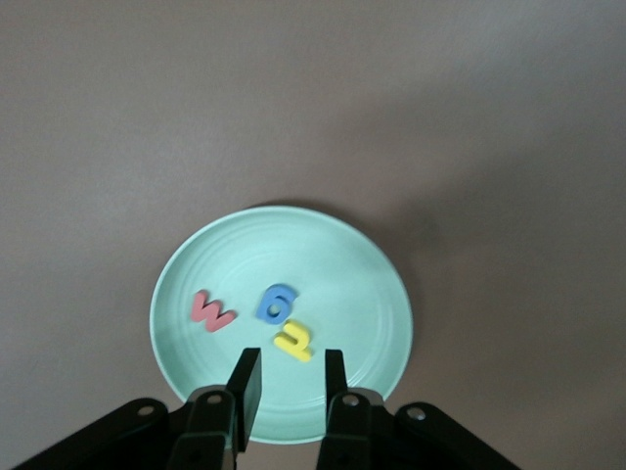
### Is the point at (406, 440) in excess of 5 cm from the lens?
Yes.

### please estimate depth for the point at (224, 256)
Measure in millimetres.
296 mm.

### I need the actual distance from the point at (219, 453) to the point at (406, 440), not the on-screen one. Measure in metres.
0.051 m.

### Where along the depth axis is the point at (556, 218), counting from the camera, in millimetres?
290 mm.

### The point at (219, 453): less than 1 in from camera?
No.

